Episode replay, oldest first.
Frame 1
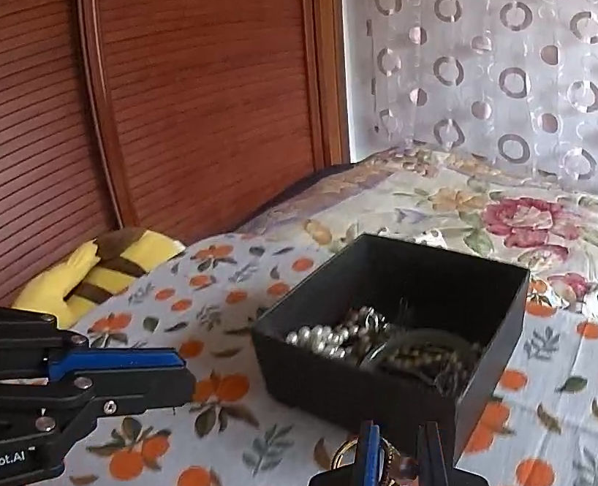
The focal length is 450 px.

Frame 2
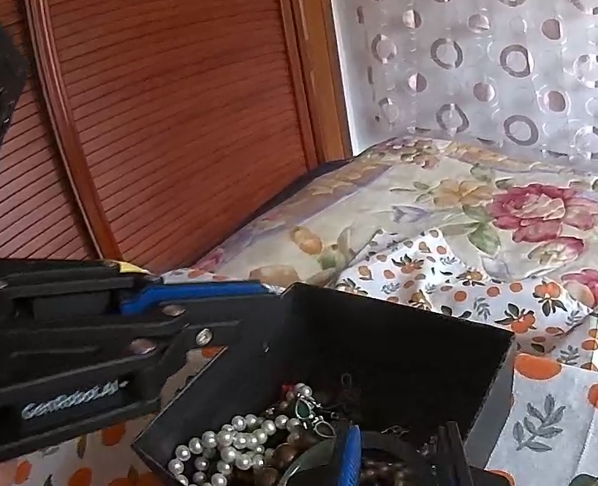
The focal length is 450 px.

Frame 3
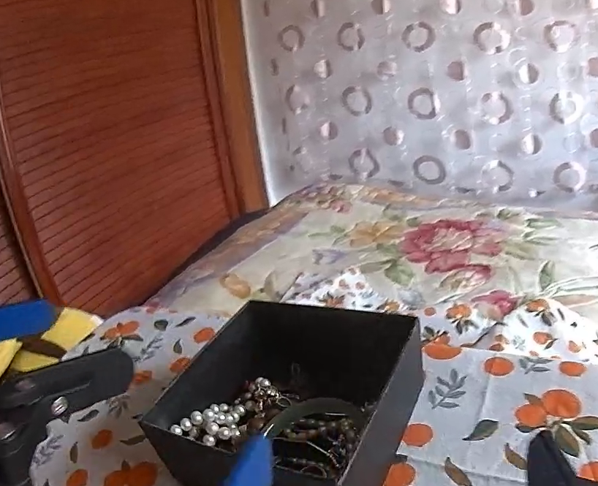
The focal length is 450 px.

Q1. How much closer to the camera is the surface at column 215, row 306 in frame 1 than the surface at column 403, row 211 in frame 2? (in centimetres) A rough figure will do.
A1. 64

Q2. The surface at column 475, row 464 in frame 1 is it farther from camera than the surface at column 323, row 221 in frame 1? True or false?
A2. False

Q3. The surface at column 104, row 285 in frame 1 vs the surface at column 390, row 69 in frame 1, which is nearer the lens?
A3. surface at column 104, row 285 in frame 1

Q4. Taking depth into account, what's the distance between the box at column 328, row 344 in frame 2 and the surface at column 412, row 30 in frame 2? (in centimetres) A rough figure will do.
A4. 203

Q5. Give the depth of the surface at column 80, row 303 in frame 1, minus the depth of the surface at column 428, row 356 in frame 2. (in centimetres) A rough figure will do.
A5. 40

